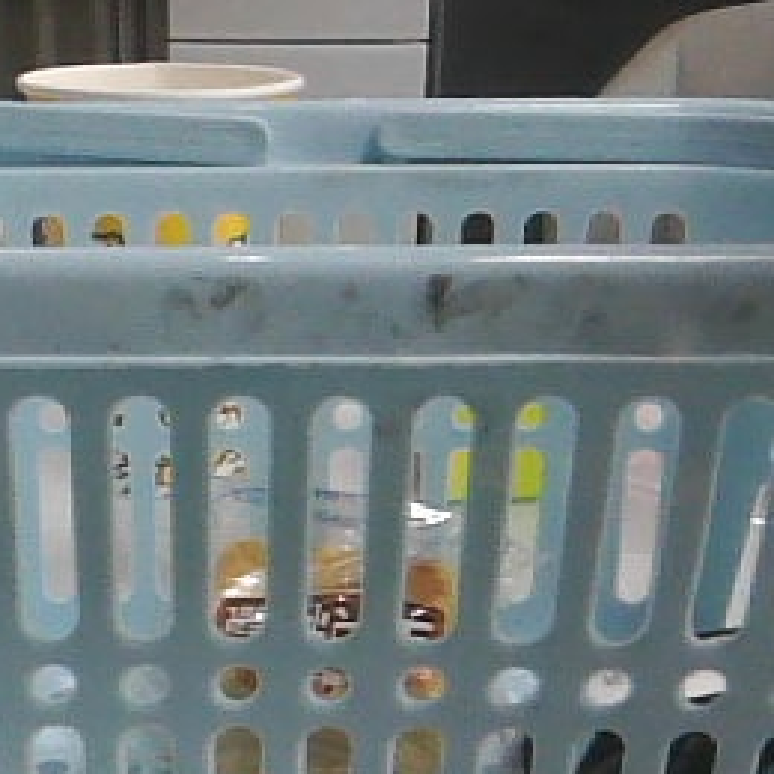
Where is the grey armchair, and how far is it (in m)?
(751, 46), 1.628 m
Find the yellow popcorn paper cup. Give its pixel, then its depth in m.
(150, 81), 0.680 m
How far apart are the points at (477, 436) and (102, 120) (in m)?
0.22
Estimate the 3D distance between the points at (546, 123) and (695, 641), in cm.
21.4
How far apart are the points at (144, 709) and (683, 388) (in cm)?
12.4
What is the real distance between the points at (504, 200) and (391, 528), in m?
0.20
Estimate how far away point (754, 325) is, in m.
0.25
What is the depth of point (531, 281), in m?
0.24
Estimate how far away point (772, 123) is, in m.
0.44
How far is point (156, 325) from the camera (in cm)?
24.8
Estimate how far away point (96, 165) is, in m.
0.45
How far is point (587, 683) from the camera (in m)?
0.30
